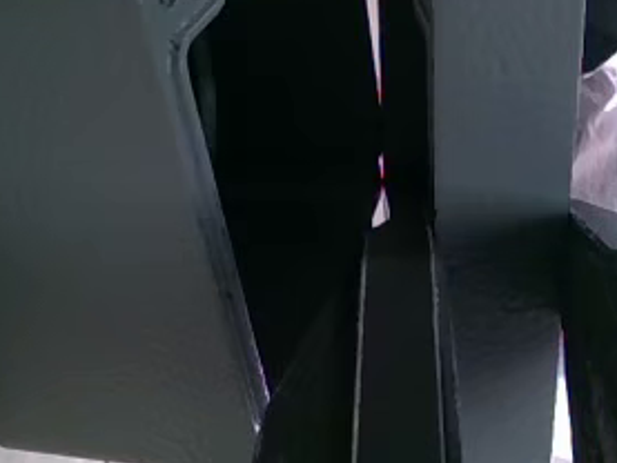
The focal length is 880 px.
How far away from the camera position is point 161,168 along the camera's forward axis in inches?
3.44

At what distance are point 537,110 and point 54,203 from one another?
0.051 m

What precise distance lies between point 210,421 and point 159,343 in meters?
0.012

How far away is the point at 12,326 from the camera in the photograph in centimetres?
10.5

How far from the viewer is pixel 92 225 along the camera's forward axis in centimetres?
9.3

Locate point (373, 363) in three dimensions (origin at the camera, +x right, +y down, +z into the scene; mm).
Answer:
(5, 10, 69)

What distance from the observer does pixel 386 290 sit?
0.261 feet

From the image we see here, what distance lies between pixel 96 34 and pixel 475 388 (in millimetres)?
56

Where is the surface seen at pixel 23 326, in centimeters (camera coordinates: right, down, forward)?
(-3.3, 1.1, 10.4)

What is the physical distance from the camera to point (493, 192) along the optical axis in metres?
0.089

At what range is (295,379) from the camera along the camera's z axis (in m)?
0.071

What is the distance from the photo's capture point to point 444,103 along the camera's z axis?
0.085 meters

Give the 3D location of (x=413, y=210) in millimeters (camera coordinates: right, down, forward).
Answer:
(12, -2, 96)

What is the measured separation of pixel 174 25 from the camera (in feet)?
0.273

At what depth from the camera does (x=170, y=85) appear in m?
0.083

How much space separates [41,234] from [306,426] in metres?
0.043
